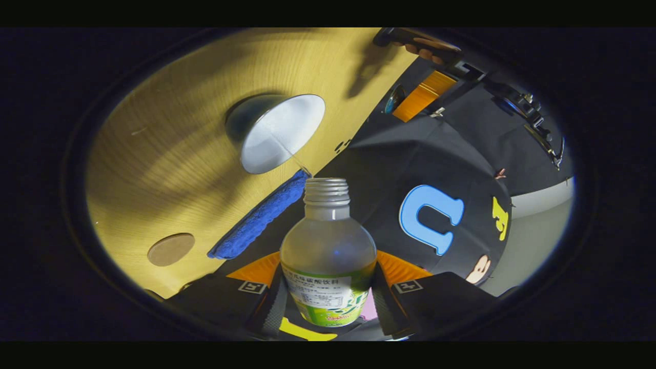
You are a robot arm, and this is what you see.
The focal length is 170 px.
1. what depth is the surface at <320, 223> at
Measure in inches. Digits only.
3.5
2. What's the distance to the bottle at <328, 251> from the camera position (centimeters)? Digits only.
7.8
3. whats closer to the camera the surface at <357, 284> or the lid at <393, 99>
surface at <357, 284>
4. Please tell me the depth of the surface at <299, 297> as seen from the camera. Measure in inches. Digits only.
3.5
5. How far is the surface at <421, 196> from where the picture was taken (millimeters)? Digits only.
550
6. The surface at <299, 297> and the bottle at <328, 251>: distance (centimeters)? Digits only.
5.6
